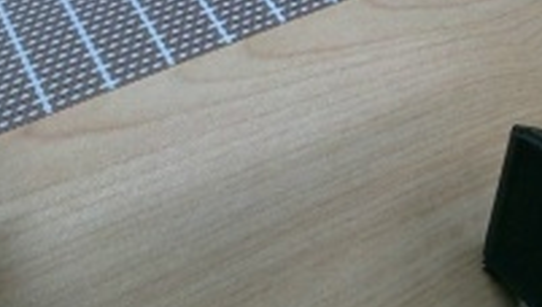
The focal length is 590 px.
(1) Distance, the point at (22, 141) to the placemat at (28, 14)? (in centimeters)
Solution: 3.1cm
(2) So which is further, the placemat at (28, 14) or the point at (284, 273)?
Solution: The placemat at (28, 14)
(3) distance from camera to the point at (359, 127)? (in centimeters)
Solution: 11.5cm
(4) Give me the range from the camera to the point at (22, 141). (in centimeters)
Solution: 10.4cm
